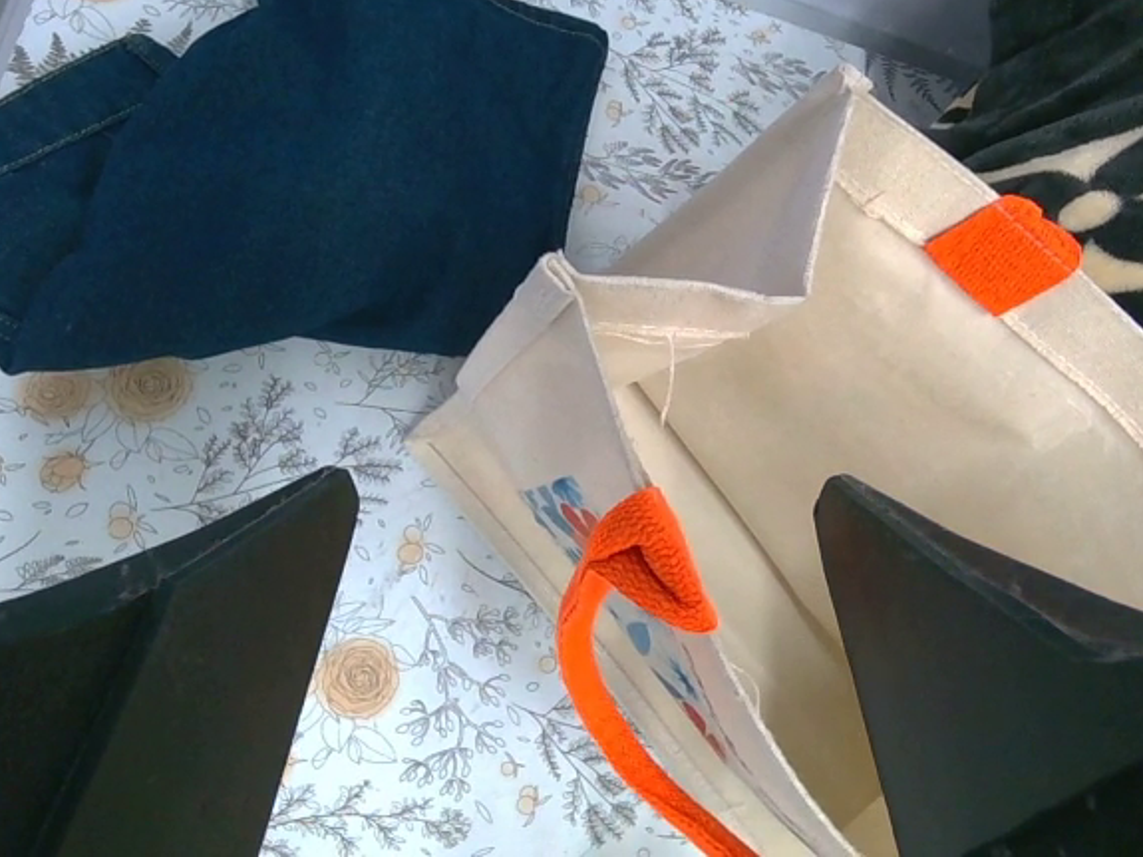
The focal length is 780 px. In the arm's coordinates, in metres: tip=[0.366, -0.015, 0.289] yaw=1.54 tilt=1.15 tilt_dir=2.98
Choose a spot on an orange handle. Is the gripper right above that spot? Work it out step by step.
Orange handle: at (637, 557)
Going straight down, the gripper lands at: (435, 553)
Offset right in the image: about 0.025 m
Offset up in the image: about -0.011 m
Image right, in the arm's axes = (cos(yaw), sin(yaw)) = (cos(1.54), sin(1.54)) = (0.031, 1.000)
Image up, in the arm's axes = (-sin(yaw), cos(yaw)) = (-1.000, 0.031)
Move = offset right * image right + offset up * image up = 0.025 * (0.031, 1.000) + (-0.011) * (-1.000, 0.031) = (0.012, 0.025) m
Goal = tip + move = (0.366, -0.015) + (0.012, 0.025) = (0.378, 0.010) m
Distance to move = sqrt(0.012^2 + 0.025^2) = 0.028 m
Lined up (within 0.02 m)? 0.028 >= 0.02, so no
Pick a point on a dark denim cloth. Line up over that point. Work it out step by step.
Dark denim cloth: at (348, 170)
Going straight down, the gripper lands at: (435, 553)
Offset right in the image: about -0.056 m
Offset up in the image: about 0.163 m
Image right, in the arm's axes = (cos(yaw), sin(yaw)) = (cos(1.54), sin(1.54)) = (0.031, 1.000)
Image up, in the arm's axes = (-sin(yaw), cos(yaw)) = (-1.000, 0.031)
Move = offset right * image right + offset up * image up = -0.056 * (0.031, 1.000) + 0.163 * (-1.000, 0.031) = (-0.165, -0.051) m
Goal = tip + move = (0.366, -0.015) + (-0.165, -0.051) = (0.201, -0.066) m
Distance to move = sqrt((-0.165)^2 + (-0.051)^2) = 0.173 m
Lined up to begin with (within 0.02 m)? 0.173 >= 0.02, so no
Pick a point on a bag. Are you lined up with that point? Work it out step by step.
Bag: at (839, 311)
Going straight down, the gripper lands at: (435, 553)
Offset right in the image: about 0.132 m
Offset up in the image: about 0.086 m
Image right, in the arm's axes = (cos(yaw), sin(yaw)) = (cos(1.54), sin(1.54)) = (0.031, 1.000)
Image up, in the arm's axes = (-sin(yaw), cos(yaw)) = (-1.000, 0.031)
Move = offset right * image right + offset up * image up = 0.132 * (0.031, 1.000) + 0.086 * (-1.000, 0.031) = (-0.082, 0.135) m
Goal = tip + move = (0.366, -0.015) + (-0.082, 0.135) = (0.284, 0.120) m
Distance to move = sqrt((-0.082)^2 + 0.135^2) = 0.158 m
Lined up (within 0.02 m)? 0.158 >= 0.02, so no
